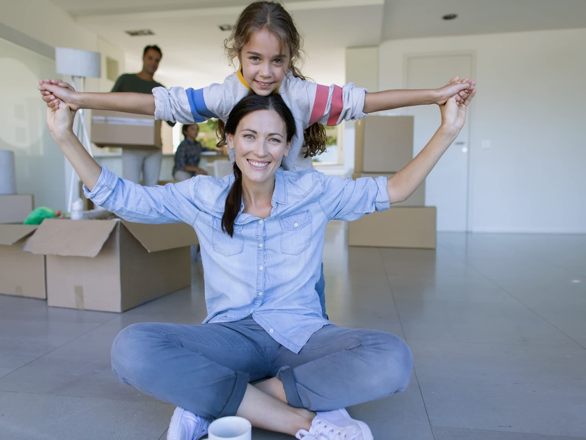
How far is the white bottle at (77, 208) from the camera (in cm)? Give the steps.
Opposite edges: (78, 197), (76, 219)
Actual size ≈ 10.6 cm
Apparent size = sqrt((78 - 76)^2 + (219 - 197)^2) = 22 px
Focal length ≈ 440 px
Depth = focal length * actual size / apparent size = 440 * 10.6 / 22 = 212.0 cm
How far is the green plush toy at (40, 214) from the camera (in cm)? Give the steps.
Opposite edges: (23, 224), (60, 210)
Actual size ≈ 20.0 cm
Apparent size = sqrt((60 - 23)^2 + (224 - 210)^2) = 40 px
Depth = focal length * actual size / apparent size = 440 * 20.0 / 40 = 220.0 cm
